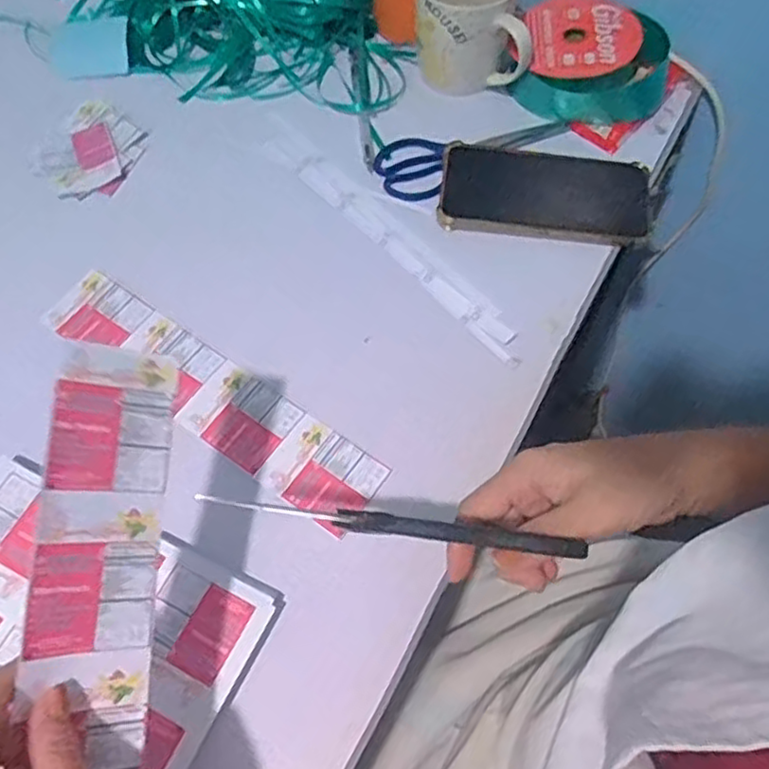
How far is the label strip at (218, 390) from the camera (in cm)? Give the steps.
Edge pixels: (72, 286), (364, 505)
Actual size across the view ≈ 26.2 cm
Size in the image = √((364 − 72)² + (505 − 286)²) = 365 px
Focal length ≈ 680 px
Depth = focal length × actual size / size in the image = 680 × 26.2 / 365 = 48.8 cm
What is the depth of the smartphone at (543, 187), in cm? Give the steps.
Edge pixels: (441, 185), (651, 210)
Actual size across the view ≈ 16.9 cm
Size in the image = √((651 − 441)² + (210 − 185)²) = 211 px
Depth = focal length × actual size / size in the image = 680 × 16.9 / 211 = 54.5 cm
